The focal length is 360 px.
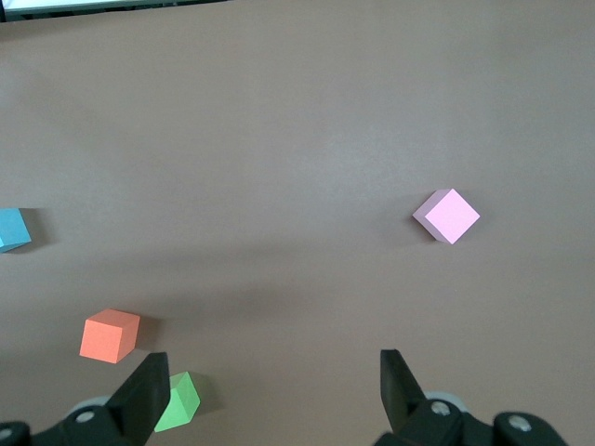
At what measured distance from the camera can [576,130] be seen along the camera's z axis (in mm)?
582

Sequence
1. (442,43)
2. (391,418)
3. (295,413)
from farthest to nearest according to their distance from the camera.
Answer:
1. (295,413)
2. (442,43)
3. (391,418)

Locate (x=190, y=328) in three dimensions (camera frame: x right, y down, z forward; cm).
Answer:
(-19.0, 18.0, 62.1)

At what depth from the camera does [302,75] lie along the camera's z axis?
58.9 centimetres

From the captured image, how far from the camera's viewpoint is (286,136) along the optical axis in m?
0.596

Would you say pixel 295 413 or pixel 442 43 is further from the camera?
pixel 295 413

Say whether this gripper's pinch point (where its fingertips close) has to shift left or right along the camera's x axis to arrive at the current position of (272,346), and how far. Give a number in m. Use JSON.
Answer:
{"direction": "left", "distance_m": 0.036}

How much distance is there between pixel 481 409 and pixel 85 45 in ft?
2.998

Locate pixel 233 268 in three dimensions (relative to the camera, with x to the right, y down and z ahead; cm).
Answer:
(-11.2, 7.6, 61.2)

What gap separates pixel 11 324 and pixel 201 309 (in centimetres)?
33.9

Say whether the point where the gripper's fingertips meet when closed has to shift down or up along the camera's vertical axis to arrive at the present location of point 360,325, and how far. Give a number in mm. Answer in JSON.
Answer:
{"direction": "down", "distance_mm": 113}

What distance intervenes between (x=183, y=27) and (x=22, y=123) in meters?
0.319

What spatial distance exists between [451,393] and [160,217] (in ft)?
1.915

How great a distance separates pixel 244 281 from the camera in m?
0.613

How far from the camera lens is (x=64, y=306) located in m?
0.623

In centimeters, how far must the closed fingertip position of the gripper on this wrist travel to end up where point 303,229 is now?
44.5

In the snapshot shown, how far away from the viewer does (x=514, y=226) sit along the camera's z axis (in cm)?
59.5

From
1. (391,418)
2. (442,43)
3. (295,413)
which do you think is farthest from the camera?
(295,413)

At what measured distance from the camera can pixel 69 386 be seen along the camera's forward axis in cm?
63.4

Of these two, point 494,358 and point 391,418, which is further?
point 494,358

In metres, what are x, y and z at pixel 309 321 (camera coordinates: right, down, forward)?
(0.016, 0.167, 0.615)

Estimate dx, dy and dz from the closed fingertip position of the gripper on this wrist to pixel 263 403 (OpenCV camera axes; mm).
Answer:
(-53, 254, 462)

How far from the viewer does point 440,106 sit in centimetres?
58.6

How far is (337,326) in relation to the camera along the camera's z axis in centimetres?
61.4

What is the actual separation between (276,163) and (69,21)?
1.376ft

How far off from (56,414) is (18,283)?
0.244 metres

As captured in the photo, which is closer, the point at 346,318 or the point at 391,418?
the point at 391,418
